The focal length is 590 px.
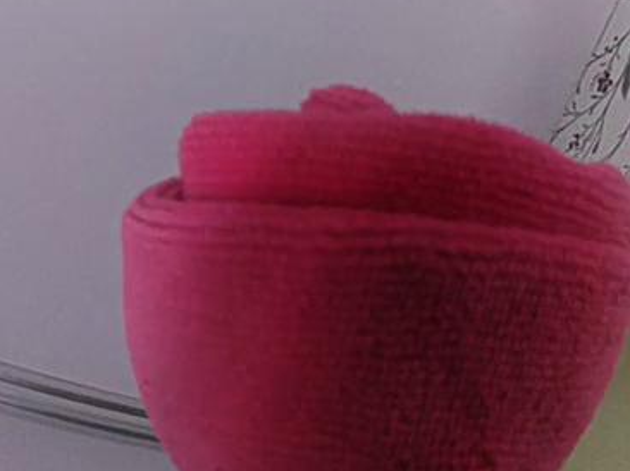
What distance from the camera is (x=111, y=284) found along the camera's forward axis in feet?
1.420

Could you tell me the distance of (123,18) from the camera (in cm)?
33.5

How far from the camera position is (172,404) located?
0.067m

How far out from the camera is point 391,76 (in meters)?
0.385

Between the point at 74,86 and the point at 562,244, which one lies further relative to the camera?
the point at 74,86

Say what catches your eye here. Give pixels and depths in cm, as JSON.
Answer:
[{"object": "rolled pink towel", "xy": [391, 327], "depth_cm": 5.7}]

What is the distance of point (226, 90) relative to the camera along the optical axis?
0.371 meters

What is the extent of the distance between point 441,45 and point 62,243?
30.7 cm

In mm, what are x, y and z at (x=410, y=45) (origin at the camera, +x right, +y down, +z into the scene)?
(64, -127, 375)

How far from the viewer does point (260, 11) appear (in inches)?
13.70

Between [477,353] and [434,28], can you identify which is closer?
[477,353]

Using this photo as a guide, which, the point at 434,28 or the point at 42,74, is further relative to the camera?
the point at 434,28

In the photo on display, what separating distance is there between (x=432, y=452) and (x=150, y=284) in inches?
1.44

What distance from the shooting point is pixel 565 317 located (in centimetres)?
5.8

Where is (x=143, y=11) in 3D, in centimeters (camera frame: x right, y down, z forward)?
(-10.8, -13.7, 33.5)

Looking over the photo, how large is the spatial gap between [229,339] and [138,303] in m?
0.015

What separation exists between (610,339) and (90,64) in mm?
357

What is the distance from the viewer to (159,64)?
354 millimetres
